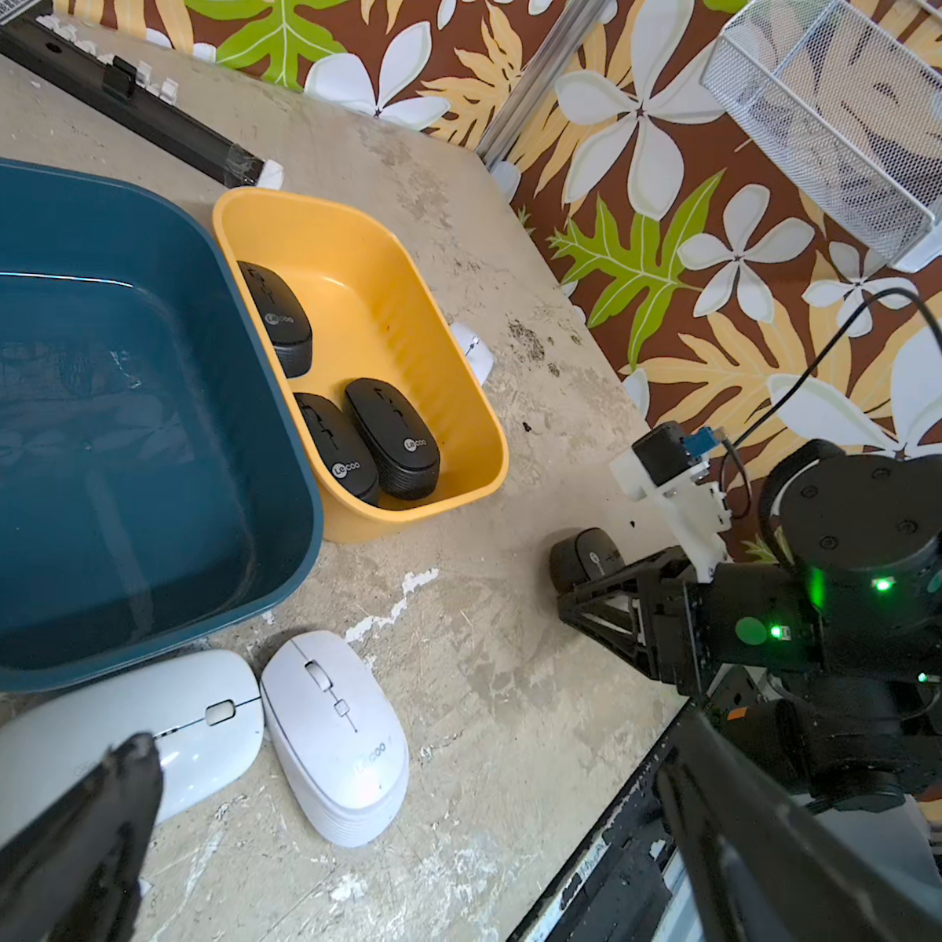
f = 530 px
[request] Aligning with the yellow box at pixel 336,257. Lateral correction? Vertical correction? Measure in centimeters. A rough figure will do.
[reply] Aligning the claw with the yellow box at pixel 336,257 in the gripper's frame takes 8 cm to the left and 3 cm up.
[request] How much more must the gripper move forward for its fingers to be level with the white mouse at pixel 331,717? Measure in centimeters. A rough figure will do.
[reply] The gripper's remaining advance to be level with the white mouse at pixel 331,717 is 12 cm.
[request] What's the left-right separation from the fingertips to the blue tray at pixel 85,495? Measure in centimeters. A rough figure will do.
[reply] The left-right offset of the blue tray at pixel 85,495 with respect to the end effector is 18 cm to the left.
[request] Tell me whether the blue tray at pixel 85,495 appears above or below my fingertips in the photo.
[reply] The blue tray at pixel 85,495 appears above the fingertips in the photo.
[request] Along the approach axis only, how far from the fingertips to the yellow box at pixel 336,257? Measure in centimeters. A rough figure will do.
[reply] The axial distance from the jaws to the yellow box at pixel 336,257 is 41 cm.
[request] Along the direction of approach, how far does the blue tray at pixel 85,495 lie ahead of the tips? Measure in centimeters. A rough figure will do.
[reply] Only counting the approach direction, the blue tray at pixel 85,495 is forward of the fingertip plane by 17 cm.
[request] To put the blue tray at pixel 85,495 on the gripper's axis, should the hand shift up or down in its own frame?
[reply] For pointing at the blue tray at pixel 85,495, the required vertical shift in the end effector's frame is down.
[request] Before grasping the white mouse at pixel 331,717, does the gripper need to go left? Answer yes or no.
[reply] Yes
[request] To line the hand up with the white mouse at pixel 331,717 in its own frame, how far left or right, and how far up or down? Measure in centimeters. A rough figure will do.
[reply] To line the gripper up with the white mouse at pixel 331,717 in its own frame, it should move 5 cm to the left and 14 cm down.
